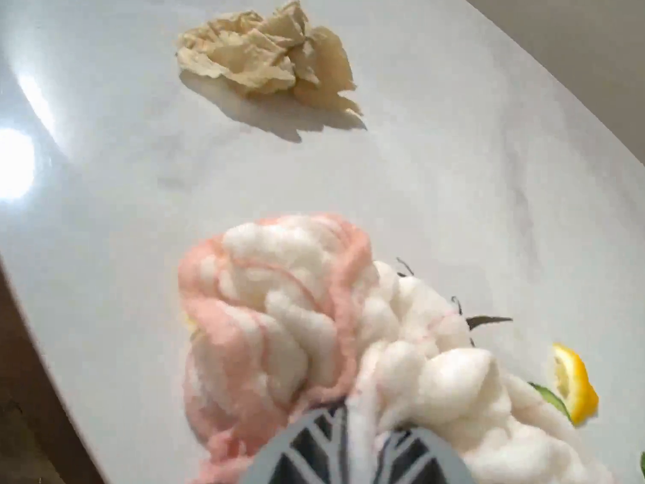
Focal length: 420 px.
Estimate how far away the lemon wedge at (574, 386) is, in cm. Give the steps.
Real size: about 3.8 cm
Endpoints: (556, 343), (588, 418)
Size in pixels = sqrt((588 - 556)^2 + (418 - 343)^2) = 82 px
Distance from the camera = focal length * real size / size in pixels = 420 * 3.8 / 82 = 19.5 cm
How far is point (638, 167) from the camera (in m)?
0.617
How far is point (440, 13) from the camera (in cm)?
53.1
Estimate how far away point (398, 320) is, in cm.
11.5
